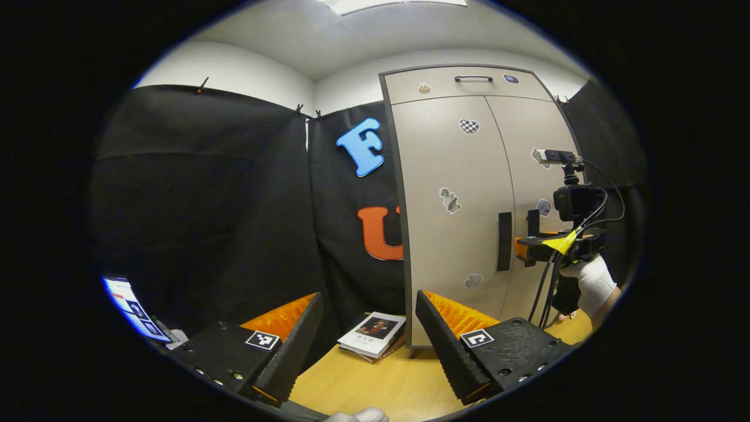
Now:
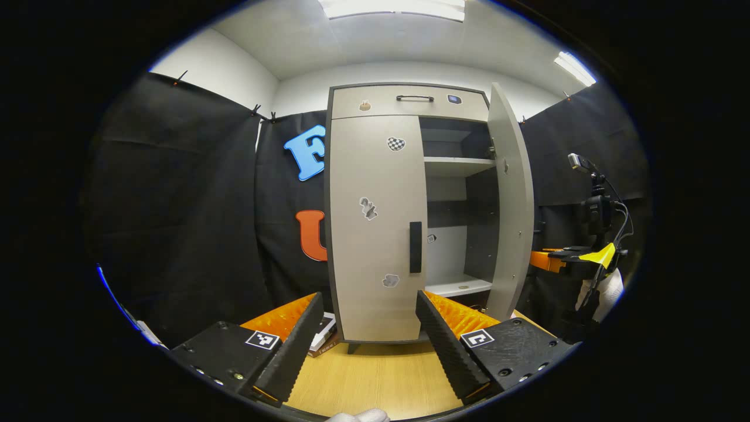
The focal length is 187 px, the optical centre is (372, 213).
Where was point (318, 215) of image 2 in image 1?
[381, 212]
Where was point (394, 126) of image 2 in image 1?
[462, 107]
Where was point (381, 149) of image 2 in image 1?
[454, 133]
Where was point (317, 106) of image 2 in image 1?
[364, 99]
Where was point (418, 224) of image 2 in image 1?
[508, 215]
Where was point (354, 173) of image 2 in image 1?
[430, 161]
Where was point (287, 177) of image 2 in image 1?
[344, 175]
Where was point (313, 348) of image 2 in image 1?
[375, 354]
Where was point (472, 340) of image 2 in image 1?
on the gripper
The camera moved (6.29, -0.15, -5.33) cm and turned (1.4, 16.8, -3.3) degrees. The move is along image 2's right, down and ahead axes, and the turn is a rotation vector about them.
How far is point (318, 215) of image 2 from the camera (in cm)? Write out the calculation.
In image 1: (381, 212)
Lens distortion: small
With the camera's turn undone = (381, 212) rotated by (-1.4, -16.8, 3.3) degrees = (325, 216)
Parallax in x = 325 - 318 = 7 px, too small to triangulate
Estimated depth: about 97.0 cm
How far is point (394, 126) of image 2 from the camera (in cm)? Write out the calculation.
In image 1: (462, 107)
Lens distortion: too large to triangulate
Estimated depth: about 45.7 cm
